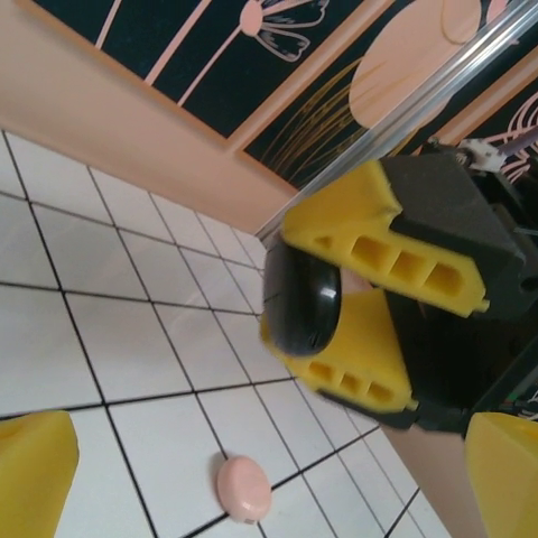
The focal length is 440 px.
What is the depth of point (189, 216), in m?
0.653
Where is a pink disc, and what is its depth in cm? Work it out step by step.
Location: (242, 482)
Edge pixels: (220, 467), (265, 512)
Apparent size = √((265 - 220)² + (512 - 467)²) = 64 px
Actual size ≈ 4.7 cm
Distance = focal length · actual size / apparent size = 440 · 4.7 / 64 = 32.3 cm
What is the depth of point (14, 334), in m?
0.287
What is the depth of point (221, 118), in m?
0.611
